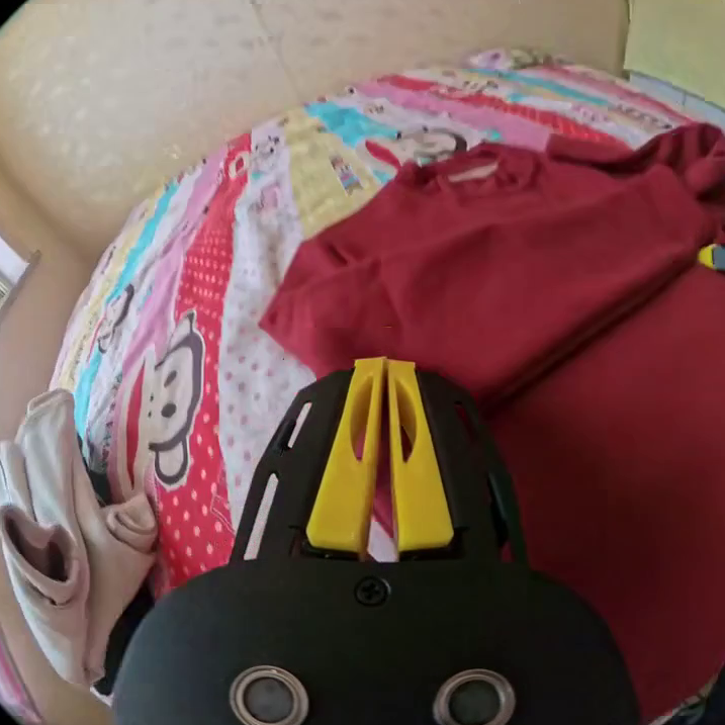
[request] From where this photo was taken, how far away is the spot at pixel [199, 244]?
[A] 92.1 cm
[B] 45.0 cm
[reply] B
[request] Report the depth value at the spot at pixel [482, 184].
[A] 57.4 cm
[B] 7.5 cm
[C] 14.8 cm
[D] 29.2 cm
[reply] D
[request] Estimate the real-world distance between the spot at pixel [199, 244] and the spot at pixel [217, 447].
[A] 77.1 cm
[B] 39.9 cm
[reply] B
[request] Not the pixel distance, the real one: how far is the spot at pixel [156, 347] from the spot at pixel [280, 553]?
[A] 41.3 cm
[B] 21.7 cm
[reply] A
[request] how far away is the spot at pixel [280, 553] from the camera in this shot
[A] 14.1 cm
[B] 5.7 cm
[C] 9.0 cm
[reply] B
